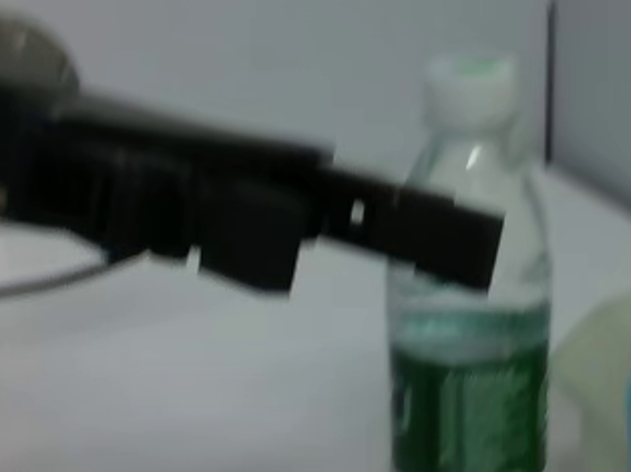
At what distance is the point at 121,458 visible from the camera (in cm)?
52.7

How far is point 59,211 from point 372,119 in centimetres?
56.0

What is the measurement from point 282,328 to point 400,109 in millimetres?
272

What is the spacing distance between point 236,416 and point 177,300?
137mm

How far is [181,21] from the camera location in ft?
2.61

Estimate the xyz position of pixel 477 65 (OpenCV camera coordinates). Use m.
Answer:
(0.054, -0.057, 0.401)

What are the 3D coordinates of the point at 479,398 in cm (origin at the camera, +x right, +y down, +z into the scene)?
(5.6, 5.6, 41.6)

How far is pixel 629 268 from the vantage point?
684 millimetres

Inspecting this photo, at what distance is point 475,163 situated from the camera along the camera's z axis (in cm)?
40.7

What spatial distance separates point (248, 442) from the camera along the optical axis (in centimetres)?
53.3

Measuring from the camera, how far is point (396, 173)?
0.87 meters

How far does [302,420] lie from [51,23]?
1.152ft

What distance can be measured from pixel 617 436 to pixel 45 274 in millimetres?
394

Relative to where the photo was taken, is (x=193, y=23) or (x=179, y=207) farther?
(x=193, y=23)

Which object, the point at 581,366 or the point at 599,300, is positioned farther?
the point at 599,300

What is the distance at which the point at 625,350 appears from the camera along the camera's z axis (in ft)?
1.63

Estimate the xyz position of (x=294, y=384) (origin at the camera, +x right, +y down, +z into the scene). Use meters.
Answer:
(-0.010, 0.070, 0.580)

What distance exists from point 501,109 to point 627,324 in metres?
0.15

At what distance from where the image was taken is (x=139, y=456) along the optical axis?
0.53 meters

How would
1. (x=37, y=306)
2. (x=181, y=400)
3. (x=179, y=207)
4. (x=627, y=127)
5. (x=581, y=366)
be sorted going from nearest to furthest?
(x=179, y=207)
(x=581, y=366)
(x=181, y=400)
(x=37, y=306)
(x=627, y=127)

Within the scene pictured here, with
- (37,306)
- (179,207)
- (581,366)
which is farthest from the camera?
(37,306)

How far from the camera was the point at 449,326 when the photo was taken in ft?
1.35

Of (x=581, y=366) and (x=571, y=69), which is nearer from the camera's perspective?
(x=581, y=366)
